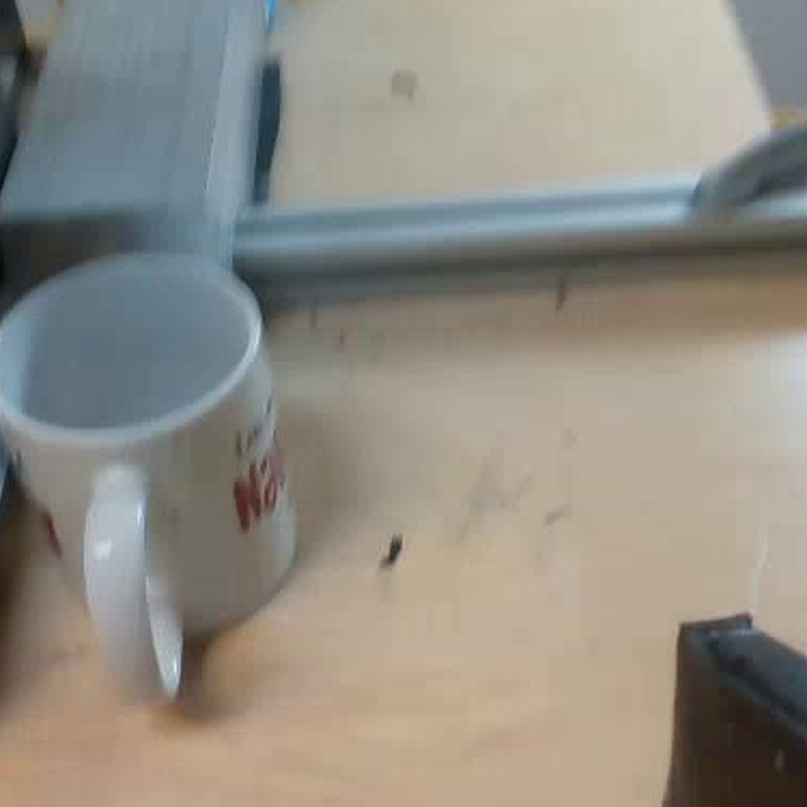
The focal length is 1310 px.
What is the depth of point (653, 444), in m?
0.446
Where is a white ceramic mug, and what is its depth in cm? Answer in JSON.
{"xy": [177, 493], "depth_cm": 36.5}
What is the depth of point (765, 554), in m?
0.408
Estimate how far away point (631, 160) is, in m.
0.563
